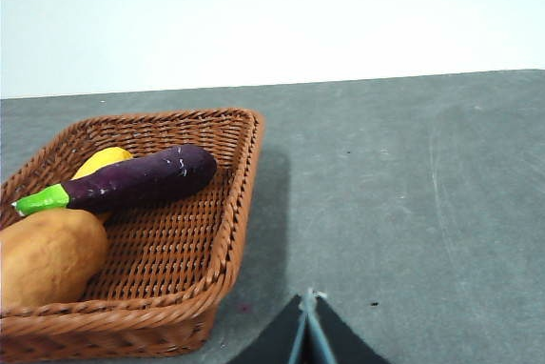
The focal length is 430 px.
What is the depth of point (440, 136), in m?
0.521
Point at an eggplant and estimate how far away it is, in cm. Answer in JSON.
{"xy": [169, 174], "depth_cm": 36.1}
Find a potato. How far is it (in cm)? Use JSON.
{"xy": [53, 250], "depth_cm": 26.1}
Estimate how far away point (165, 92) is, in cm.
71.9
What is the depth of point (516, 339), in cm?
26.5
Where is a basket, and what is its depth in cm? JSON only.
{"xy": [148, 305], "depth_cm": 21.5}
